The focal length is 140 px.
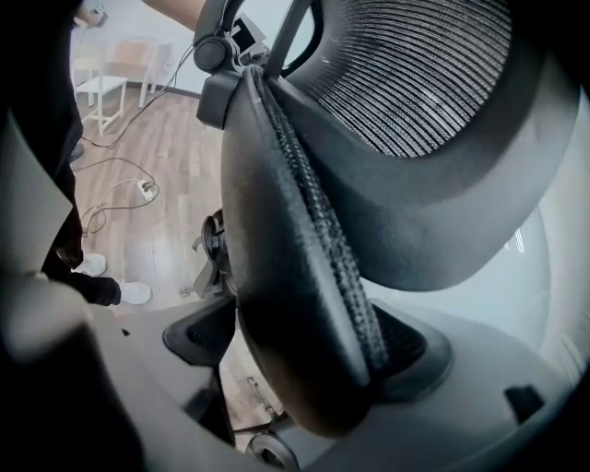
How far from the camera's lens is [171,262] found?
67.9 cm

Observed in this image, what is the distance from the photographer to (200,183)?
1008 millimetres

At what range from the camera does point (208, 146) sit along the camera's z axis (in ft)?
3.971

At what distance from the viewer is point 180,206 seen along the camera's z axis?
830 millimetres

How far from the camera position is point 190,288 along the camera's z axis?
701 millimetres

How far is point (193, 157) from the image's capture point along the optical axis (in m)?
1.038

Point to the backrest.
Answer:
[406, 207]

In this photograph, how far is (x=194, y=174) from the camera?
0.999 m

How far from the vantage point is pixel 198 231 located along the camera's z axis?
0.869 m
